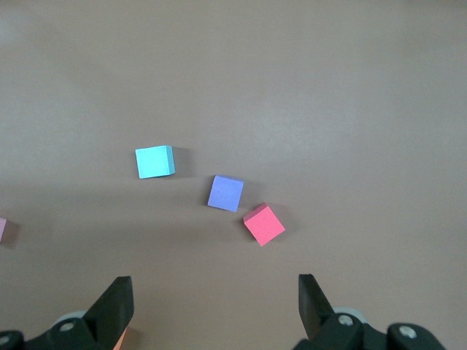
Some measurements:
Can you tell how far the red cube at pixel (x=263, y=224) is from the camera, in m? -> 0.566m
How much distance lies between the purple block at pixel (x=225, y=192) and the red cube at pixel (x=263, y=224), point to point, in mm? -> 98mm
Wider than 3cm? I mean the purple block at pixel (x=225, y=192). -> yes
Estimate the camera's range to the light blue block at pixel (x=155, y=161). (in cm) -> 55.6cm
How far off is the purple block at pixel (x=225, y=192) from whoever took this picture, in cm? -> 55.8cm
